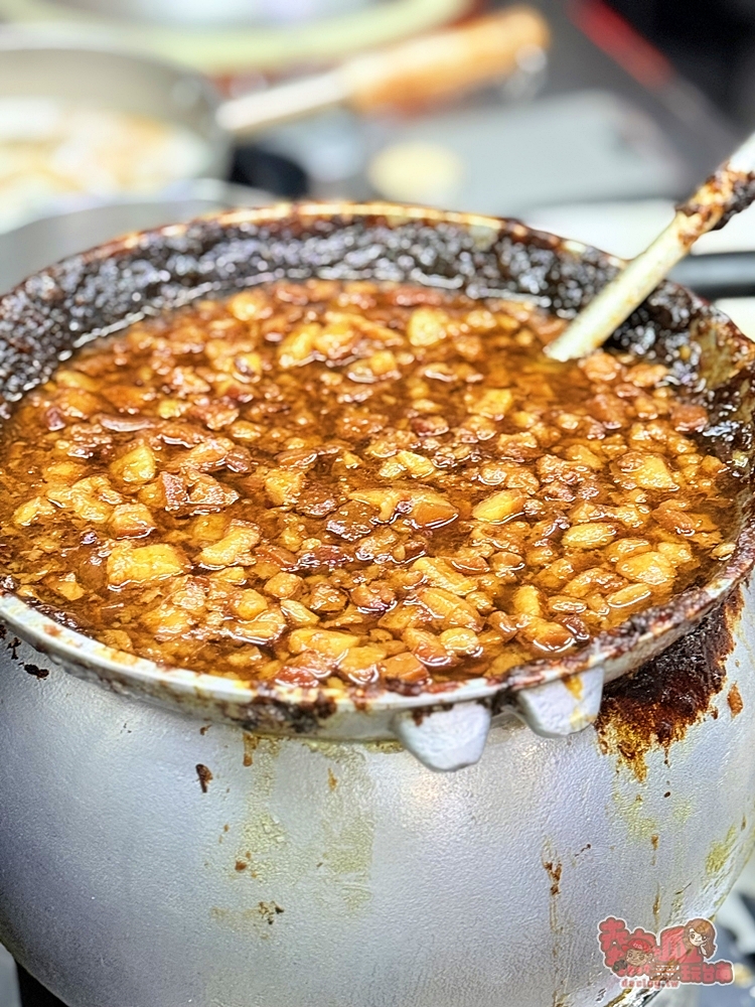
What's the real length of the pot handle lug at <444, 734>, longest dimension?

approximately 3.2 cm

